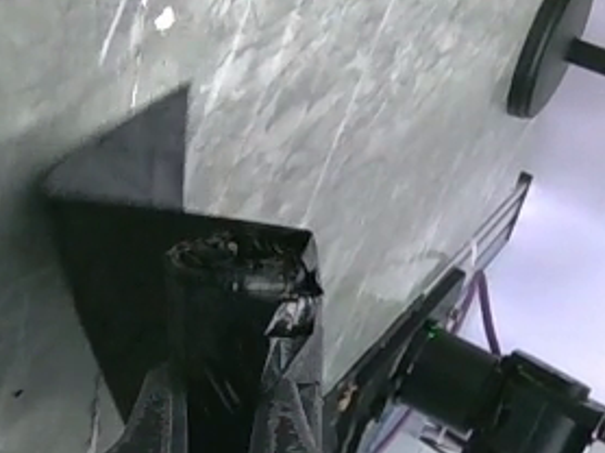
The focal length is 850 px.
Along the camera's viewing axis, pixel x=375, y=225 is 17.3 inches out.
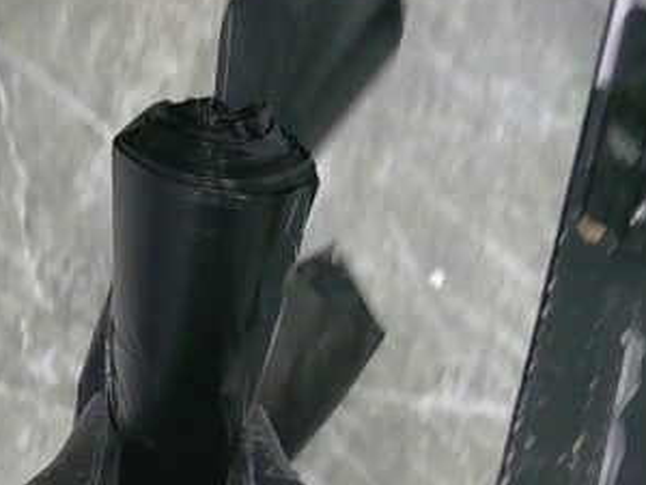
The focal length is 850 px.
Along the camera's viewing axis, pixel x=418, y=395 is 21.5 inches out.
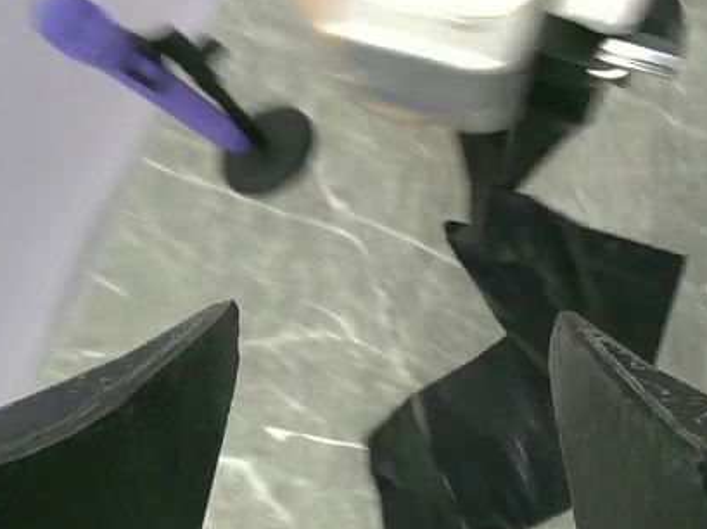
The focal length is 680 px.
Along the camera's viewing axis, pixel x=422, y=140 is 27.3 inches out.
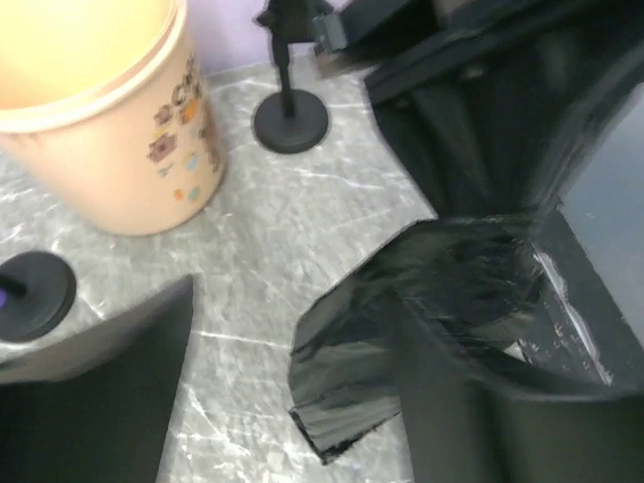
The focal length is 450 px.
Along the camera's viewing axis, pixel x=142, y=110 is 15.1 inches out.
